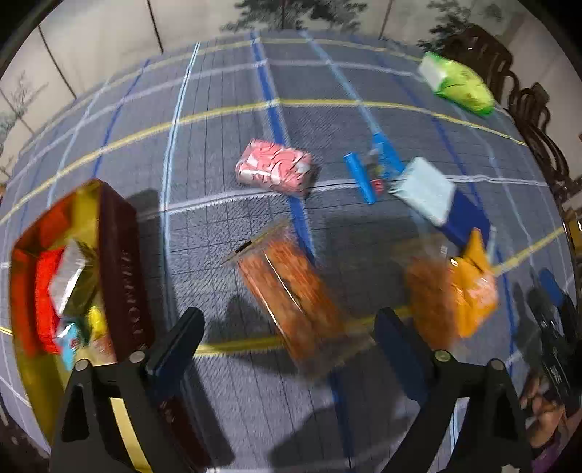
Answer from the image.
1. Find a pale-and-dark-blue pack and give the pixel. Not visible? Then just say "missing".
(436, 196)
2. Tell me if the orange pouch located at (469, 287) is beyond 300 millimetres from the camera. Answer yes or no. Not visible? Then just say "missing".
no
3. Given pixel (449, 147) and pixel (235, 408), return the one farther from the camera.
pixel (449, 147)
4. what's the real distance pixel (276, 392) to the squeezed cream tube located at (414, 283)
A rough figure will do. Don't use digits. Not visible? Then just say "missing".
missing
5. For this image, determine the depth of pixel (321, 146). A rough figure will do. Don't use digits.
one hundred eighty-four millimetres
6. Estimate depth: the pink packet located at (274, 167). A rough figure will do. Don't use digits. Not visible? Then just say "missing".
one hundred forty-six millimetres
